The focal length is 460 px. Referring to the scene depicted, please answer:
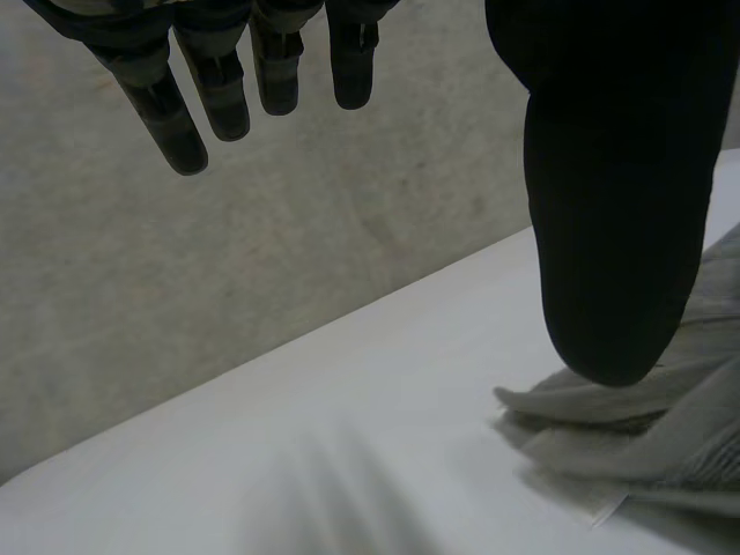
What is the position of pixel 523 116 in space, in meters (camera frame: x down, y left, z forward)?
(-0.281, -0.258, 0.767)

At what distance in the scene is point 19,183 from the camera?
542 millimetres

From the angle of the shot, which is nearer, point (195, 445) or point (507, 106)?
point (195, 445)

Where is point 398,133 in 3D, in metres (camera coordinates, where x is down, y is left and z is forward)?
(-0.227, -0.042, 0.697)

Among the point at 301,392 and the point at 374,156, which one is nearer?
the point at 301,392

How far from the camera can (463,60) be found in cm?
72.2

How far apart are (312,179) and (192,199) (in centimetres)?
16.8

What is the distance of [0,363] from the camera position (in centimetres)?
55.3

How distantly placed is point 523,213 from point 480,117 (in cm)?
18.0

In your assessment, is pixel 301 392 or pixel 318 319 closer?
pixel 301 392

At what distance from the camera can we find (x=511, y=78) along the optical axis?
0.755 m

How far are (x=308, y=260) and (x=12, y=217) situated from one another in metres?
0.366

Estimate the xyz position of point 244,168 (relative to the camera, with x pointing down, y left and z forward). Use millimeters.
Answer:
(-157, 175, 627)

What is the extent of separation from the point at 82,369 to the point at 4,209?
0.215m

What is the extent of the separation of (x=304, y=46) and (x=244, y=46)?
0.084 meters

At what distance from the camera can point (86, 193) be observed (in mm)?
566

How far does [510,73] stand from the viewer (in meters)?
0.754

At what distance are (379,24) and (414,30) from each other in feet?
0.186

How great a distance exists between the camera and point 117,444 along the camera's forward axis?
0.541 metres

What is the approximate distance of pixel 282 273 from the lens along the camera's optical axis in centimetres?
65.8

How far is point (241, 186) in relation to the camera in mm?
627
